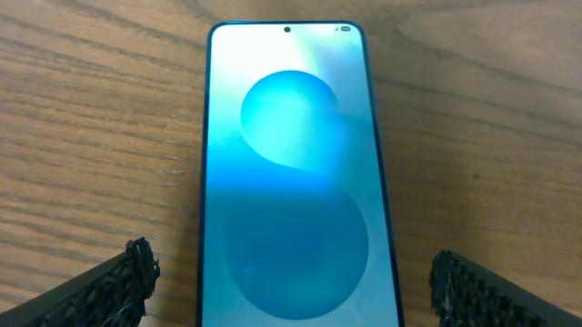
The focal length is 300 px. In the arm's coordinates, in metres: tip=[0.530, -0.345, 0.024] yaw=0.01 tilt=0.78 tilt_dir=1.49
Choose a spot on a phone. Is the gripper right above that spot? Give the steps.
Phone: pixel (291, 163)
Going straight down, the gripper lands at: (287, 267)
Offset right in the picture ≈ 0.000 m
Offset up in the picture ≈ 0.039 m
Picture right, in the arm's axes = (cos(yaw), sin(yaw)) = (cos(0.01), sin(0.01)) = (1.000, 0.010)
Picture up, in the arm's axes = (-sin(yaw), cos(yaw)) = (-0.010, 1.000)
Move = offset right × picture right + offset up × picture up = 0.000 × (1.000, 0.010) + 0.039 × (-0.010, 1.000) = (0.000, 0.039) m
New position = tip + move = (0.530, -0.345) + (0.000, 0.039) = (0.530, -0.306) m
Length of the move = √(0.000² + 0.039²) = 0.039 m
Lined up (within 0.02 m)? 0.039 ≥ 0.02, so no
